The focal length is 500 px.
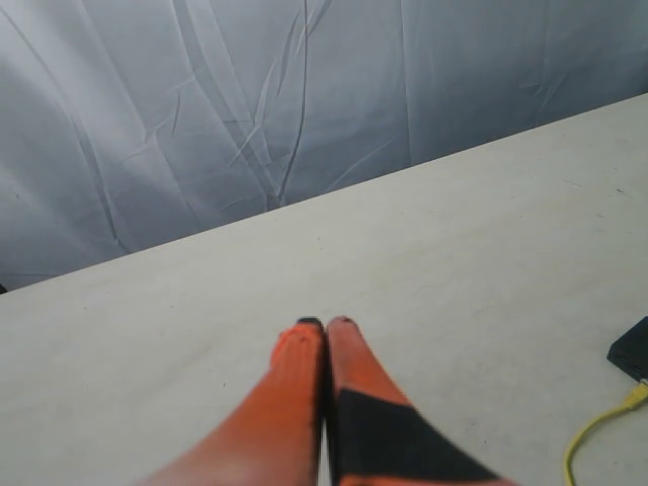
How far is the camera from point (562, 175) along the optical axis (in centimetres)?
69.8

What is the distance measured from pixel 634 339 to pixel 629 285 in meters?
0.104

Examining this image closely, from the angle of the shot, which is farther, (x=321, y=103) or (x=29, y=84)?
(x=321, y=103)

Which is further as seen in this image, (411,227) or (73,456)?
(411,227)

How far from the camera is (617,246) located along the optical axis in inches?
22.99

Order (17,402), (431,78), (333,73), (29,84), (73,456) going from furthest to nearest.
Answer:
1. (431,78)
2. (333,73)
3. (29,84)
4. (17,402)
5. (73,456)

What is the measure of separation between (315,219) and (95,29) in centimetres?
37.4

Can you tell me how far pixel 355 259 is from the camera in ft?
2.067

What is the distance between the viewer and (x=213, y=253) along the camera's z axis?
0.683 meters

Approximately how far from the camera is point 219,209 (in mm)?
864

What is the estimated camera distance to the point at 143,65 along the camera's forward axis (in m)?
0.687

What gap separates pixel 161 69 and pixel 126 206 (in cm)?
23.2

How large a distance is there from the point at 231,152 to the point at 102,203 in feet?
0.701

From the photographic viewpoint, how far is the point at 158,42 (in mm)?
674

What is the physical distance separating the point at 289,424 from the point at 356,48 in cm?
75.0

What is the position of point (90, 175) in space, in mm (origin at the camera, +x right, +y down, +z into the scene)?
(-348, -68, 754)

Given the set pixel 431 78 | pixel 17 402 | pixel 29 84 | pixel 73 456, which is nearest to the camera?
pixel 73 456

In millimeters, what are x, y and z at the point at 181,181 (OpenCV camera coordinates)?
(-229, -63, 813)

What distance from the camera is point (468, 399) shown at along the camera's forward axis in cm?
46.7

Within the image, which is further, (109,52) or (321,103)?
(321,103)

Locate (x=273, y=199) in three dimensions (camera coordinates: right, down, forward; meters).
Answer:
(-0.087, -0.037, 0.886)

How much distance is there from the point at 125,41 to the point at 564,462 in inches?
26.70

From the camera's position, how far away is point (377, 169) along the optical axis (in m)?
0.910
